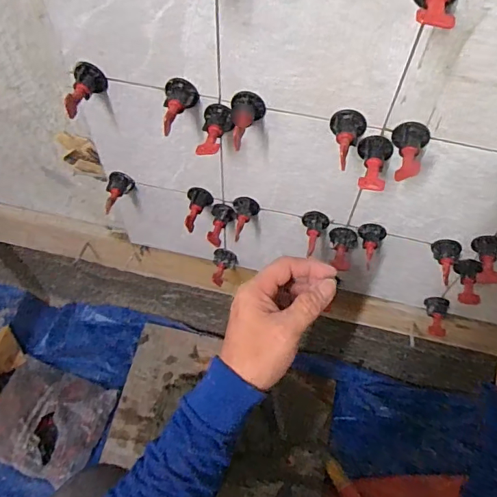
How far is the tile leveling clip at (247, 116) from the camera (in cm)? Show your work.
Endpoints: (236, 93), (239, 149)
True size ≈ 5.0 cm
Size in pixels = √((239 - 236)² + (149 - 93)²) = 56 px
Focal length ≈ 450 px
Depth = focal length · true size / size in pixels = 450 · 5.0 / 56 = 40.2 cm
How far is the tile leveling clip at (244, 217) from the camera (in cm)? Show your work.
Endpoints: (235, 198), (238, 240)
True size ≈ 4.9 cm
Size in pixels = √((238 - 235)² + (240 - 198)²) = 42 px
Depth = focal length · true size / size in pixels = 450 · 4.9 / 42 = 52.5 cm
